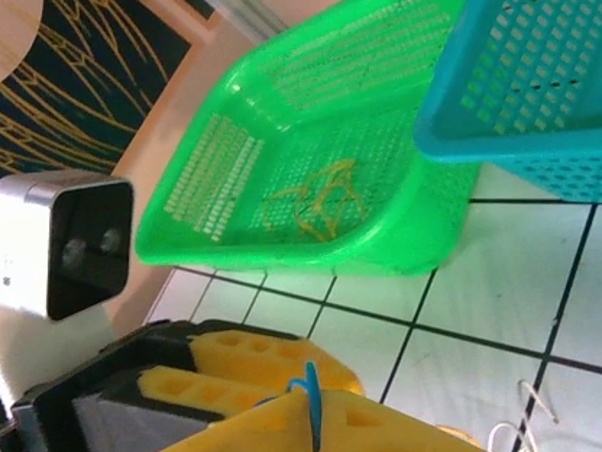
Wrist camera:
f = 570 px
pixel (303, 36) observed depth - 0.560 m.
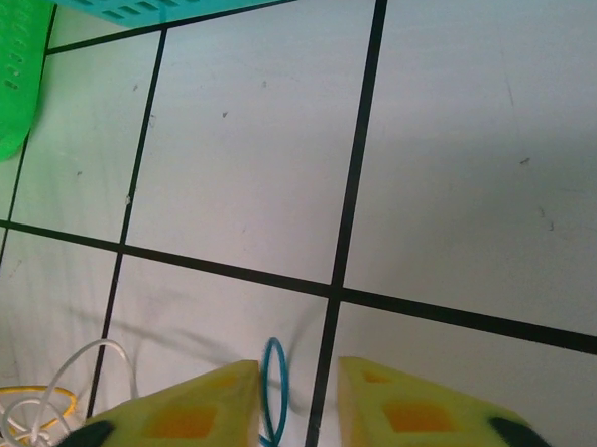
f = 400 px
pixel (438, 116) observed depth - 0.111 m.
